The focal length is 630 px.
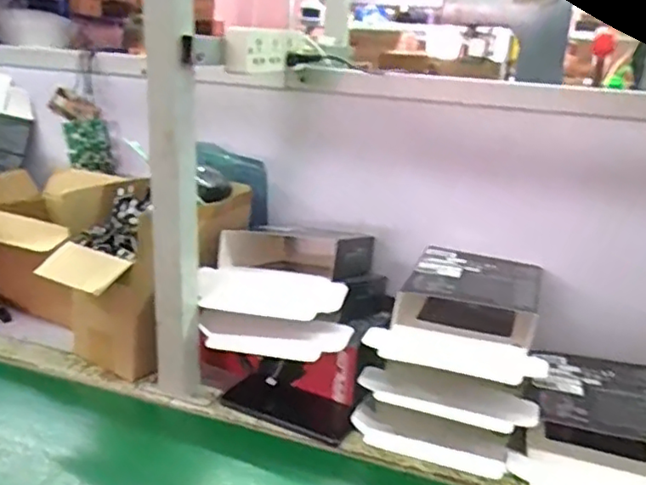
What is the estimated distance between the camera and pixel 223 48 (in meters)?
0.73

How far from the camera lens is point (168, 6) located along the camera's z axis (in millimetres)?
641

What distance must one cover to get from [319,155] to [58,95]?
1.570ft

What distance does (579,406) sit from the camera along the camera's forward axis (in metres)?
0.74

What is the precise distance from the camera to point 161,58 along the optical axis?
669 mm

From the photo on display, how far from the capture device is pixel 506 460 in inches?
27.75

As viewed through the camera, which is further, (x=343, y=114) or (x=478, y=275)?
(x=343, y=114)

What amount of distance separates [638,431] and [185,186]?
59.1 centimetres

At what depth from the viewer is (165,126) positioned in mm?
716

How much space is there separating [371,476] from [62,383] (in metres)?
0.43

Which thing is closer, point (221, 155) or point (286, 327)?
point (286, 327)

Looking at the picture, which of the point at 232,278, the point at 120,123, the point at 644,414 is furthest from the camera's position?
the point at 120,123

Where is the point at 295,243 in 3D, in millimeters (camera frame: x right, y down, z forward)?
(-42, 1, 961)

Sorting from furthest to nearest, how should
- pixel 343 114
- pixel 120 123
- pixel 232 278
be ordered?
pixel 120 123, pixel 343 114, pixel 232 278

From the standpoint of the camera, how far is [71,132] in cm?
107.8

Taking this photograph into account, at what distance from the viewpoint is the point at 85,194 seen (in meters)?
0.91

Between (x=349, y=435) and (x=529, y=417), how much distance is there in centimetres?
20.7

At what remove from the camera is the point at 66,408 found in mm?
775

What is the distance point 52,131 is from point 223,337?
0.59 m

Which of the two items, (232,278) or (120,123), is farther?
(120,123)

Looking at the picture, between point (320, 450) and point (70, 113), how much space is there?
730 millimetres

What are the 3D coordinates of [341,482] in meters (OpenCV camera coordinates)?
(0.019, 0.257, 0.672)

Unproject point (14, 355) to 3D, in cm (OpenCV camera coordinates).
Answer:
(-44.1, 16.1, 89.3)
